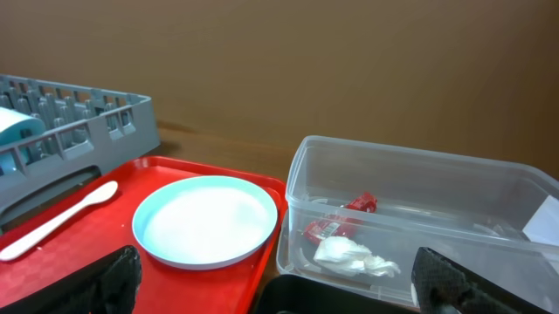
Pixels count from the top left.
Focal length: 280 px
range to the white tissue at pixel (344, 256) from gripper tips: 22 centimetres
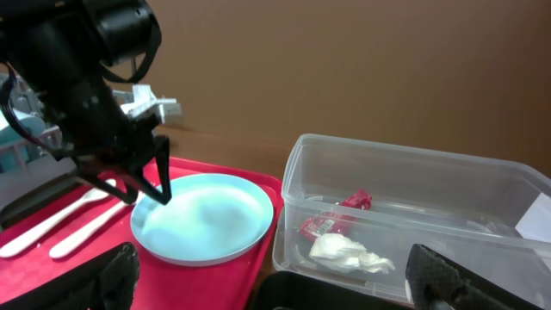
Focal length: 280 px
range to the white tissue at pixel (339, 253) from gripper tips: 22 centimetres
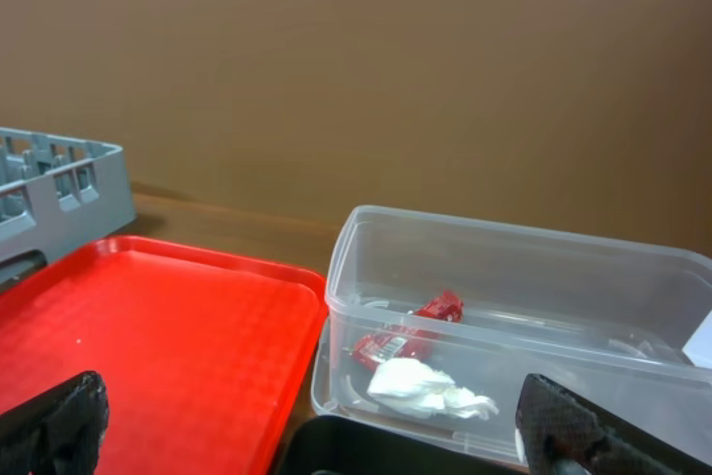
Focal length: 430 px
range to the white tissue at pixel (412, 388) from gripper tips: 22 centimetres
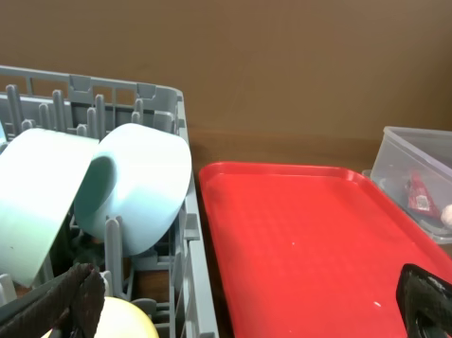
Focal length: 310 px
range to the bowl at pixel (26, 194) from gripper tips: 17 centimetres
